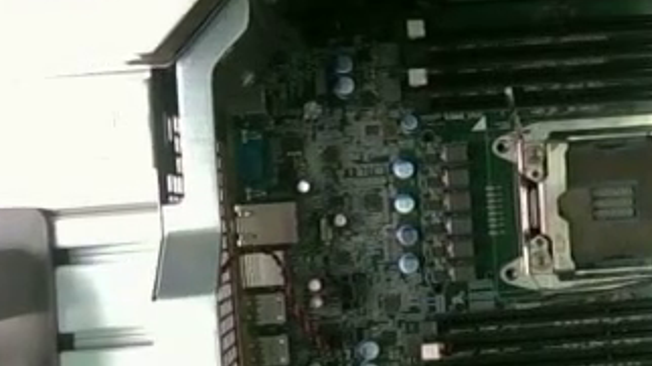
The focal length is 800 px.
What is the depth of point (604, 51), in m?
0.347
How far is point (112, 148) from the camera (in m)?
0.365
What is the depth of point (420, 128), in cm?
34.9
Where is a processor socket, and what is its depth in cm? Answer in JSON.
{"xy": [612, 189], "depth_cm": 35.0}
